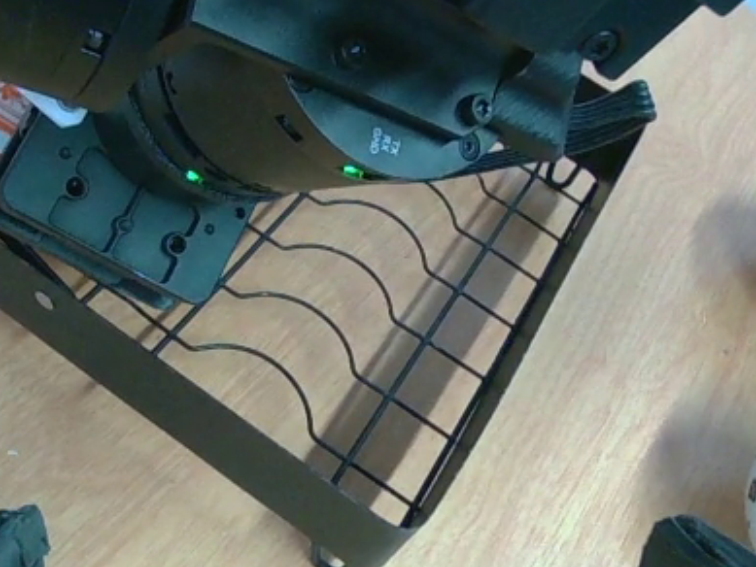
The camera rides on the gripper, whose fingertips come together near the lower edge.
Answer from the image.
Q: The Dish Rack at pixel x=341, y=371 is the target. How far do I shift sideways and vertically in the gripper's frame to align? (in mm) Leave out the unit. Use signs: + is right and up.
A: (-3, -115)
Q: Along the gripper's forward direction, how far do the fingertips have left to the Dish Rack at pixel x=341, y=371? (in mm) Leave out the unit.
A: 226
